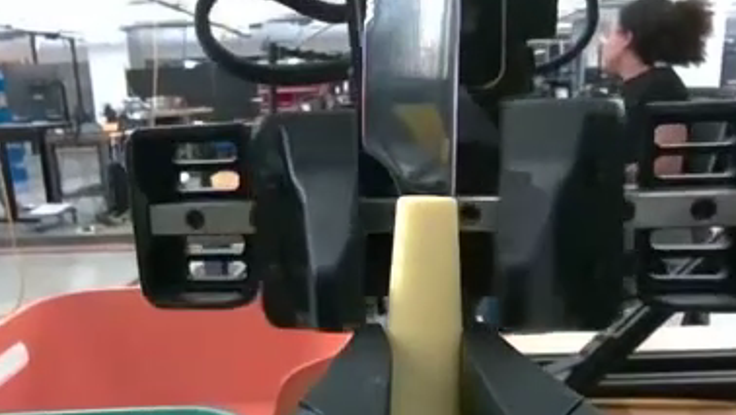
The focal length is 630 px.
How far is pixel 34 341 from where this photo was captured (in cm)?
50.8

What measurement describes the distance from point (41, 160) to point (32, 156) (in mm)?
167

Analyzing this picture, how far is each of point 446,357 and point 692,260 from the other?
11.6 cm

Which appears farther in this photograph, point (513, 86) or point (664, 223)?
point (513, 86)

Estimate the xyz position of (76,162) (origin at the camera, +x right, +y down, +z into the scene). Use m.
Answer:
(-2.444, -0.371, 5.288)

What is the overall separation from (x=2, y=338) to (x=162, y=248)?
367 mm

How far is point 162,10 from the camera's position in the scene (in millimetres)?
5102

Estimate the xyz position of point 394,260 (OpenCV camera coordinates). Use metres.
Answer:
(0.004, 0.009, 0.106)

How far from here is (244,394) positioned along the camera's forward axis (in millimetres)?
556

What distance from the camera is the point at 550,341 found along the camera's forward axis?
66.5cm

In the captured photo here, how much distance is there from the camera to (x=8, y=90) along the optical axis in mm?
5030

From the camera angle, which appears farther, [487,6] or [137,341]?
[137,341]

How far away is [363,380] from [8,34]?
5760 millimetres

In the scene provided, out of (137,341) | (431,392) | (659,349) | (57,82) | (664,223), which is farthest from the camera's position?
(57,82)

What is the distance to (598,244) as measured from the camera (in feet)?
0.50

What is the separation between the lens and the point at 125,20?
5.10 meters

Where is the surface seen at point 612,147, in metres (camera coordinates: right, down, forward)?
(0.060, -0.015, 0.156)

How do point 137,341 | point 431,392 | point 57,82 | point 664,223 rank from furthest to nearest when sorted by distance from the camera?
point 57,82, point 137,341, point 664,223, point 431,392

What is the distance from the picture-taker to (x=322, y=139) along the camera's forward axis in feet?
0.52

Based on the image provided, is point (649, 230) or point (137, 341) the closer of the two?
point (649, 230)

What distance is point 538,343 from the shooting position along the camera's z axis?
2.196 ft

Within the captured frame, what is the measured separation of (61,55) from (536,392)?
5.77 metres

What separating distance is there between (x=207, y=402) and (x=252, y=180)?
429 millimetres
